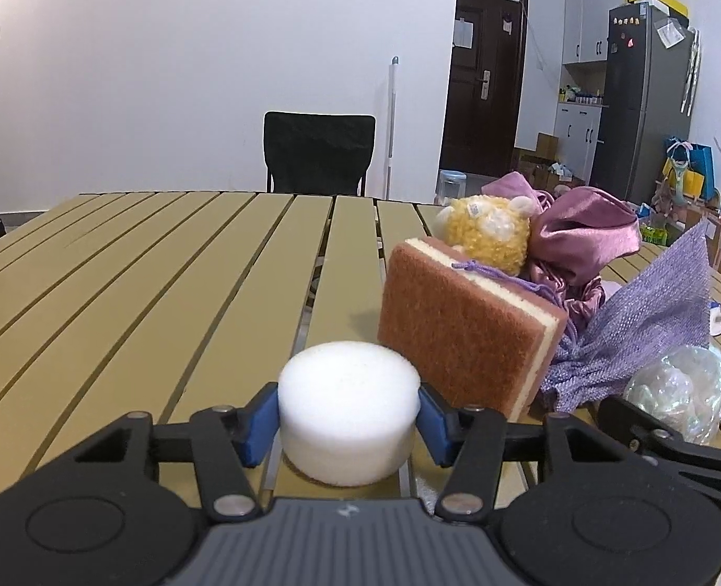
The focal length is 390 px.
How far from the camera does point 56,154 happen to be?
1.573 m

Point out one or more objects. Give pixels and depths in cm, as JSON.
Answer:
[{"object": "white foam puck", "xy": [348, 412], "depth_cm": 12.6}, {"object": "slatted table", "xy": [142, 282], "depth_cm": 29.9}, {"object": "upright sponge", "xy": [466, 329], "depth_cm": 18.0}]

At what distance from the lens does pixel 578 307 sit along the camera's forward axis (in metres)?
0.202

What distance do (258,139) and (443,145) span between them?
2.678m

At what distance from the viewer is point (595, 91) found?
291.8 cm

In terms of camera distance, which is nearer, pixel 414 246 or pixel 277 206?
pixel 414 246

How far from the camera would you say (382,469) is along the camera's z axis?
13.4 centimetres

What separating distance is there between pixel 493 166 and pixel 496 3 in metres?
1.839

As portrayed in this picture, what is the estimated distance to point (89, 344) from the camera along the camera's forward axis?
0.710ft

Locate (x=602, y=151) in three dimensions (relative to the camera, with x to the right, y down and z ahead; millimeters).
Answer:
(1883, -1096, 2464)

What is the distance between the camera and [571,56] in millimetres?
3063

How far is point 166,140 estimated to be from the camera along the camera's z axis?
1.602 meters

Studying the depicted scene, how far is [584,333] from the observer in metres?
0.192

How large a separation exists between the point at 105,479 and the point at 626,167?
2986 millimetres

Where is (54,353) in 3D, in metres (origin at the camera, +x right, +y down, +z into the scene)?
(-0.206, 0.041, 0.201)

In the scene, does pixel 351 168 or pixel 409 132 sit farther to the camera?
pixel 409 132

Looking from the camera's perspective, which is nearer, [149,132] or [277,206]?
[277,206]

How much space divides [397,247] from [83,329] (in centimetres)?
22.7
